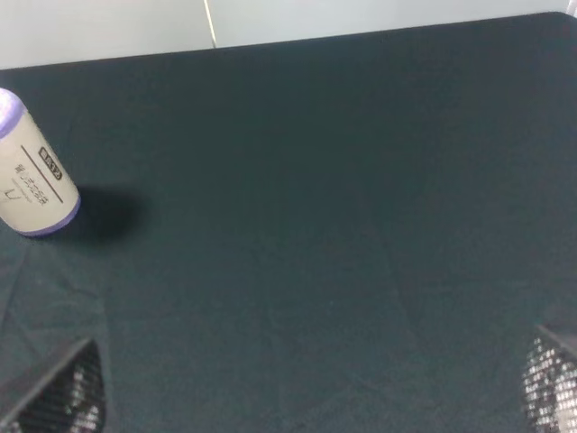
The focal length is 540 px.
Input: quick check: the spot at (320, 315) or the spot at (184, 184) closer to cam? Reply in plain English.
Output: The spot at (320, 315), by the look of it.
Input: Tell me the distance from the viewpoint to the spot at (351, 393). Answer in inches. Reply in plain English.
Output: That's 14.3 in.
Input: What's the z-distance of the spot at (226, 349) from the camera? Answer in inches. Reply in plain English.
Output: Close to 15.4 in.
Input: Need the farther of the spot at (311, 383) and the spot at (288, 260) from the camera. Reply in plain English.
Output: The more distant is the spot at (288, 260).
